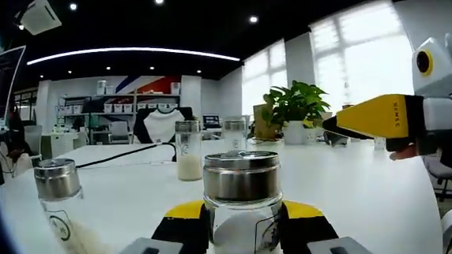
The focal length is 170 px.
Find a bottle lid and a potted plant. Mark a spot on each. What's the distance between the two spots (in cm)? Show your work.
Bottle lid: at (237, 176), depth ≈ 8.1 cm
Potted plant: at (290, 106), depth ≈ 87.3 cm
Offset across the image ≈ 28.7 cm
Depth offset = 87.3 − 8.1 = 79.2 cm
Total distance = √(offset across the image² + depth offset²) = √(28.7² + 79.2²) = 84.2 cm
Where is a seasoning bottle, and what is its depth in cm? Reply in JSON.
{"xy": [242, 196], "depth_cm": 8.1}
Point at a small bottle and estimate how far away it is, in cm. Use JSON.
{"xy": [188, 135], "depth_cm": 31.1}
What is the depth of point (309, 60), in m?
2.551
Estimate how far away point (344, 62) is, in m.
2.043
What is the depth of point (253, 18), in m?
2.397
